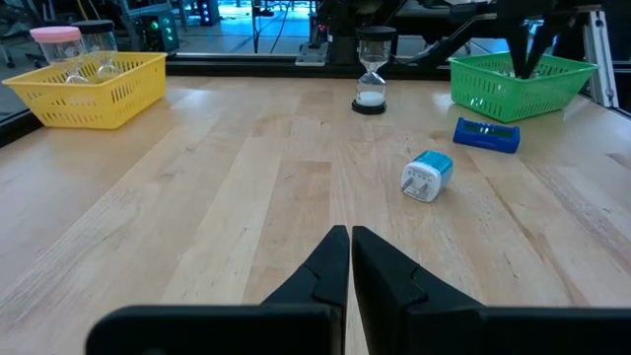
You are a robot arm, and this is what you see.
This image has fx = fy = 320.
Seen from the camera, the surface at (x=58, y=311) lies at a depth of 174 mm.
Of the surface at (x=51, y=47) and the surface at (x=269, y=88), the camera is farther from the surface at (x=269, y=88).
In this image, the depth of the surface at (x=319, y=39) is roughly 619 mm.
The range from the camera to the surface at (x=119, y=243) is 218 mm.
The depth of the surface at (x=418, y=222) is 236 mm.
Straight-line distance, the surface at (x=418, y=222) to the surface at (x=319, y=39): 494 mm.
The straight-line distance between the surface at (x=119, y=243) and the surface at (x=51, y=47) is 286 mm.
